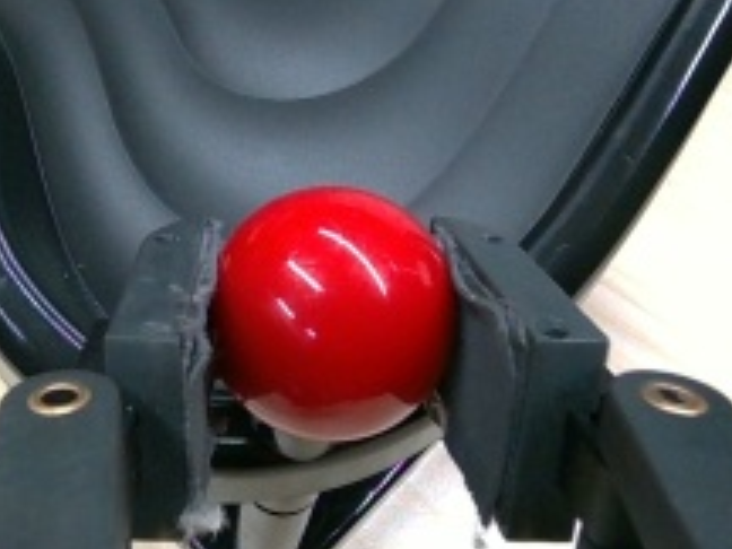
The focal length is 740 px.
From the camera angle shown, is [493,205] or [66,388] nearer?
[66,388]

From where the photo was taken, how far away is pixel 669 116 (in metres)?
0.111

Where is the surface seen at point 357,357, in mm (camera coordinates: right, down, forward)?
(-1, 9, 85)

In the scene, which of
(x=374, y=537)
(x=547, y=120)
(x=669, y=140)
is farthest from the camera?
(x=374, y=537)

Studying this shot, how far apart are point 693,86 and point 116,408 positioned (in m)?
0.103

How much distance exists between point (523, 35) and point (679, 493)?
0.364ft

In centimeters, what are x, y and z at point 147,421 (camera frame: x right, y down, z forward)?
(-2.2, 1.5, 7.2)

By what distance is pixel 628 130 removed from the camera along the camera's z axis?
111mm

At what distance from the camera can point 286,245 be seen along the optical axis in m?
0.087

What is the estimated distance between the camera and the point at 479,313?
0.280 ft

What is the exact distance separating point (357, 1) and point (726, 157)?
229mm

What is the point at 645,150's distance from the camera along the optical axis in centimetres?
10.9

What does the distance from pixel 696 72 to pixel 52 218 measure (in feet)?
0.381

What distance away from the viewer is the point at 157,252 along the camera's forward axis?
0.293 ft

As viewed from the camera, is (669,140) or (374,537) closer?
(669,140)

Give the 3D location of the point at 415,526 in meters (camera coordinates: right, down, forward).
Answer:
(0.013, 0.073, 0.222)

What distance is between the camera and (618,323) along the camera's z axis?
0.277 meters

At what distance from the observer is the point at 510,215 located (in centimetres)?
12.9

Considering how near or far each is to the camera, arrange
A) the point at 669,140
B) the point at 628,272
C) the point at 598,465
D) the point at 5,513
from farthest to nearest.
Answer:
the point at 628,272, the point at 669,140, the point at 598,465, the point at 5,513

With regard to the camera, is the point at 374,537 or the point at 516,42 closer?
the point at 516,42

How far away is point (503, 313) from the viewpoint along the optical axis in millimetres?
82

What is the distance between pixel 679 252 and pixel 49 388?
27.8 cm

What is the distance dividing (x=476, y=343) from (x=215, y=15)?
0.127 meters
